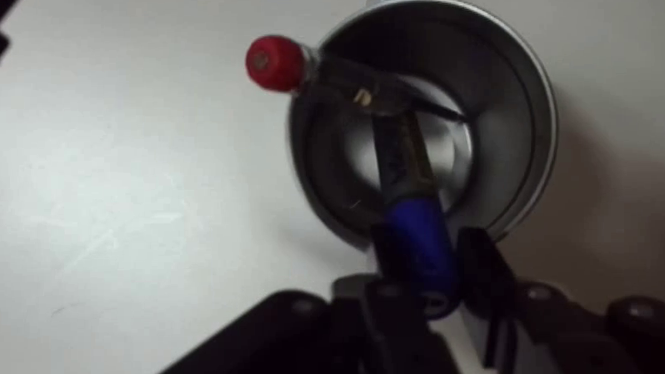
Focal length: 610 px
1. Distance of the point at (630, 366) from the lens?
9.8 centimeters.
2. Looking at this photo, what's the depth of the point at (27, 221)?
28.1 centimeters.
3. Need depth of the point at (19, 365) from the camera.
28.1 centimeters.
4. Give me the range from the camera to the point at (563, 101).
28.5 centimeters.
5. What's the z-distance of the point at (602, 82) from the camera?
28.5 centimeters.
